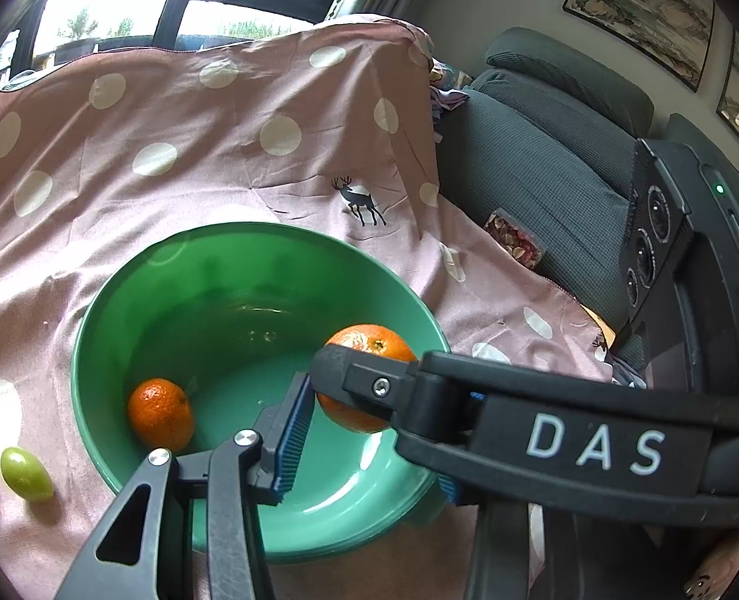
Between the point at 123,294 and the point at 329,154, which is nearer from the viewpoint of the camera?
the point at 123,294

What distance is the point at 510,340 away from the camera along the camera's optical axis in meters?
0.373

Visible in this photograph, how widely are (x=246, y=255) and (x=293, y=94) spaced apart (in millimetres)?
366

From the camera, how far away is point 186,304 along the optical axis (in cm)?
19.4

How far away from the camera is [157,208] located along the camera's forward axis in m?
0.283

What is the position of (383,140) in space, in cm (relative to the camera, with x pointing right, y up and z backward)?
(2.3, 27.2, -46.8)

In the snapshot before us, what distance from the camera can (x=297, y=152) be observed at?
0.422 metres

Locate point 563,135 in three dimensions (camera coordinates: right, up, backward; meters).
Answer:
(0.501, 0.429, -0.580)

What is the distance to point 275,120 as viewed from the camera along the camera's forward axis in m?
0.403

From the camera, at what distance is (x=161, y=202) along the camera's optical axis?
0.957ft

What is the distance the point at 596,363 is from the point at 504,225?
30.2 centimetres

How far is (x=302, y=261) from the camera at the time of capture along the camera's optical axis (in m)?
0.226

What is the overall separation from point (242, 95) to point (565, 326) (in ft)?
2.268

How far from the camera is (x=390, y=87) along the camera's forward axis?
1.482 ft

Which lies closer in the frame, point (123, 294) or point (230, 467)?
point (230, 467)

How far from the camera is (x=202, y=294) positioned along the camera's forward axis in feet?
0.673

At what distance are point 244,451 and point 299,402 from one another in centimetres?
2.9

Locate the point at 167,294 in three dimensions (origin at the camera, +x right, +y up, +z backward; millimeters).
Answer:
(-139, 4, -176)

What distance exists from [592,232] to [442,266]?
37.1 cm

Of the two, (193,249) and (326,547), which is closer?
(326,547)

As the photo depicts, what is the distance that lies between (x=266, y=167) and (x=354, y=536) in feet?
1.472

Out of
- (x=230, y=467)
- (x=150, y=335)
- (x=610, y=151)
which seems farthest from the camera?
(x=610, y=151)

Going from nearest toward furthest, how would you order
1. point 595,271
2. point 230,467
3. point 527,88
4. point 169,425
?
point 230,467
point 169,425
point 595,271
point 527,88
